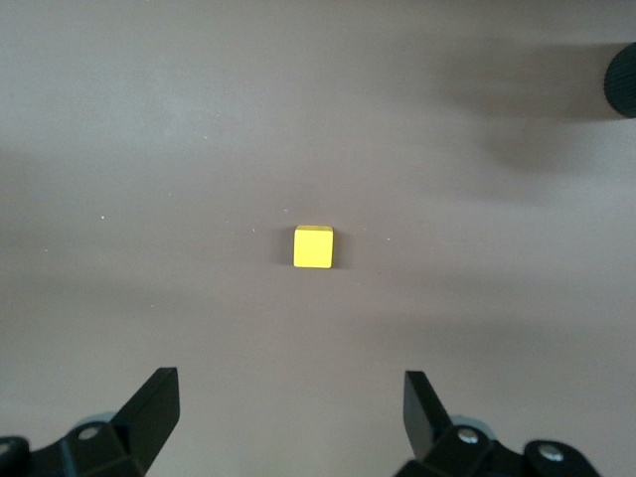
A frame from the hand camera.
point-to-point distance the spot at pixel (449, 211)–the spot at pixel (90, 383) (mm):
608
block position in the image:
(313, 247)
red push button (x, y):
Can't see any red push button.
